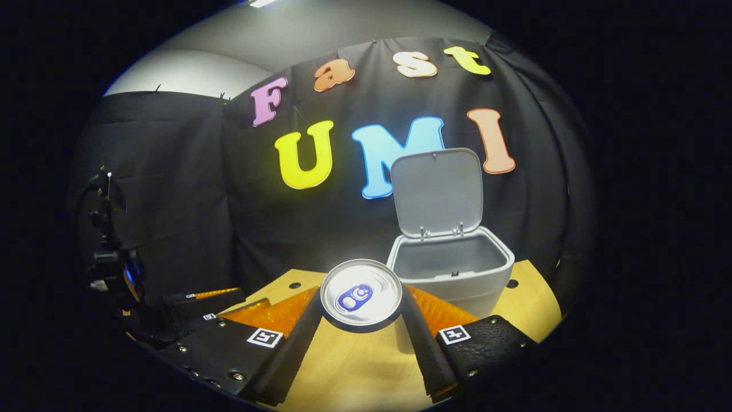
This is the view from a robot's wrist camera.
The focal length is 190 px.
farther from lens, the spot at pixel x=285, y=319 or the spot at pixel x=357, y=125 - the spot at pixel x=357, y=125
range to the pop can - 121 millimeters
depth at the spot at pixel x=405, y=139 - 575 millimeters
